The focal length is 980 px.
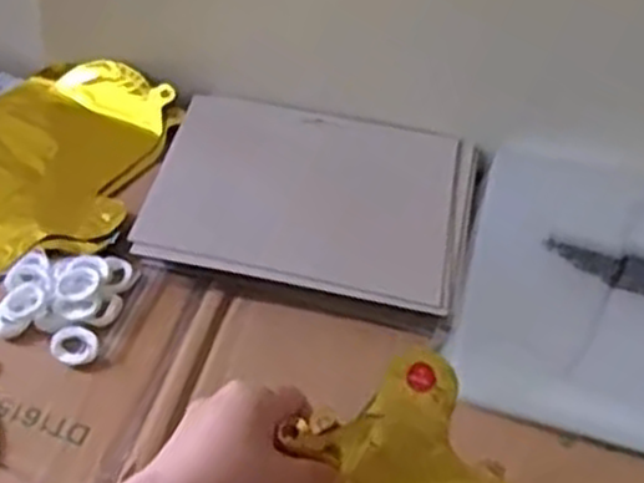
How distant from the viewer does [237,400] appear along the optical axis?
1.546ft

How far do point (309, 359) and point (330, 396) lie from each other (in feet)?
0.095

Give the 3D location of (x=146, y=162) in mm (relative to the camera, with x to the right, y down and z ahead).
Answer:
(-128, -57, 706)

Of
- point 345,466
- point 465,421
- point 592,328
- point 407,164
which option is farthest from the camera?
point 407,164

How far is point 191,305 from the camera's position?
605 mm

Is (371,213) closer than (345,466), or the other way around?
(345,466)

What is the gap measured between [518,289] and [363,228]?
101 millimetres

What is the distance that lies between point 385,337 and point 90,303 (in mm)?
175

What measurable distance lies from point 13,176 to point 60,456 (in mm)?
243

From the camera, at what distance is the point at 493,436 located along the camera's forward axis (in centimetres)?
56.5

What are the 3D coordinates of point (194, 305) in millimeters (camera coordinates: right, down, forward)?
(-79, 40, 606)

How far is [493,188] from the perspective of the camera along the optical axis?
685 millimetres

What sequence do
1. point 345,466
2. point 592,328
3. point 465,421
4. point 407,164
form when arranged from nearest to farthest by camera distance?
1. point 345,466
2. point 465,421
3. point 592,328
4. point 407,164

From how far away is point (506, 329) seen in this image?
0.614m

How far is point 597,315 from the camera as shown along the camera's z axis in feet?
2.073

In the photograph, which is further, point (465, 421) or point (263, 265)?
point (263, 265)

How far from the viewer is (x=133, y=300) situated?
0.597m

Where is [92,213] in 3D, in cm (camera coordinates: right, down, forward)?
(-15.2, -1.8, 63.8)

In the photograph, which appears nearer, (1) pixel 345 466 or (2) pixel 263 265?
(1) pixel 345 466

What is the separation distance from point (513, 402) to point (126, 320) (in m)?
0.226

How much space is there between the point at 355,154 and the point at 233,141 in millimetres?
87

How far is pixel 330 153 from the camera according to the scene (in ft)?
2.314

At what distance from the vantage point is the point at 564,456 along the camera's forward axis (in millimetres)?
567
